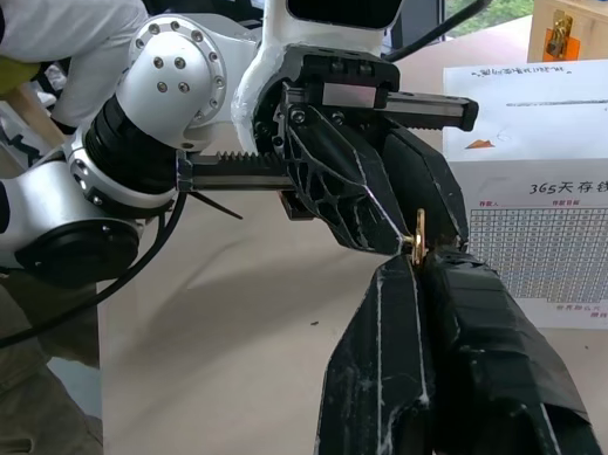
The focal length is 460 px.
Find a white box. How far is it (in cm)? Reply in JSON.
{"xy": [598, 198], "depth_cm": 25.0}
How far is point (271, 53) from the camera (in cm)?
16.7
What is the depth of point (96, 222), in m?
0.261
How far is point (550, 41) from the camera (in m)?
0.476
